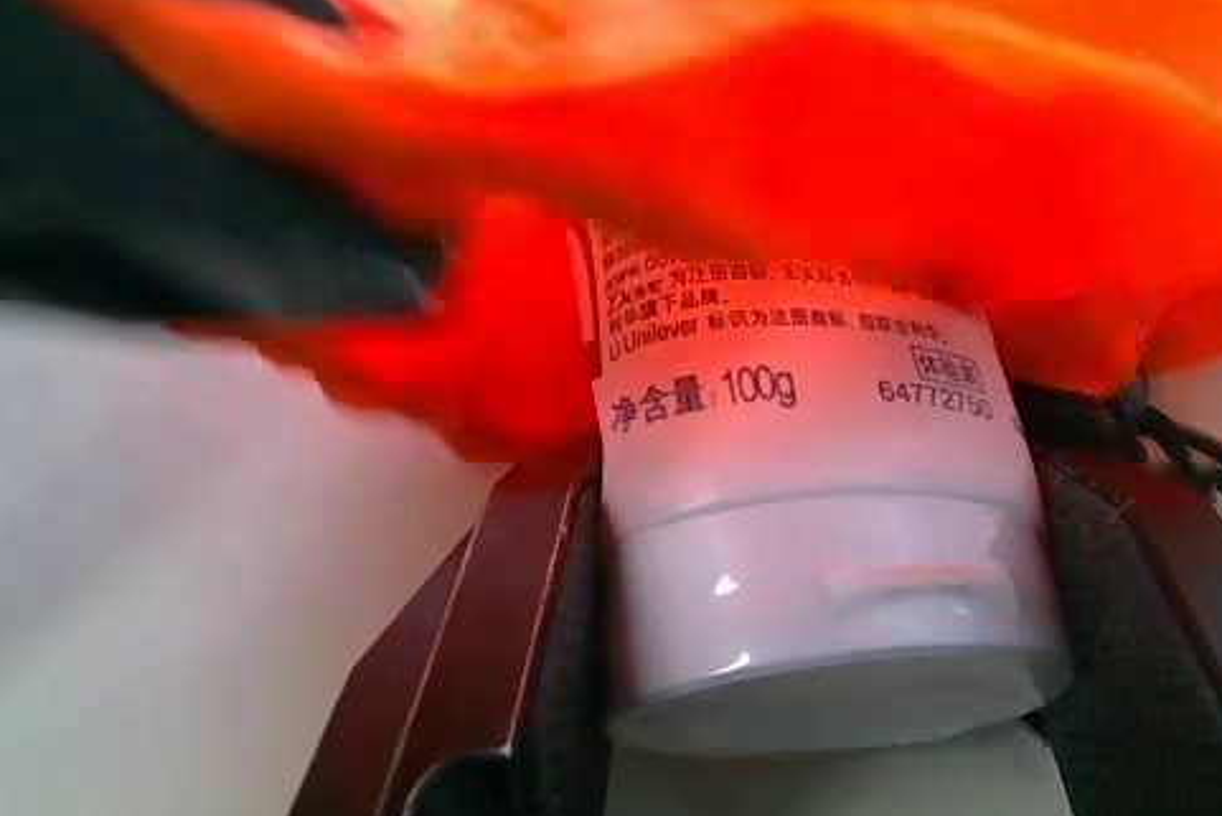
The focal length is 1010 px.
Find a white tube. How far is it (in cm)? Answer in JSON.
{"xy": [806, 550], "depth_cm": 7.1}
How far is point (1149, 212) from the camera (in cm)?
8.1
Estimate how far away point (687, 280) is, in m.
0.08
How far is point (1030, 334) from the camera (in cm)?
9.5
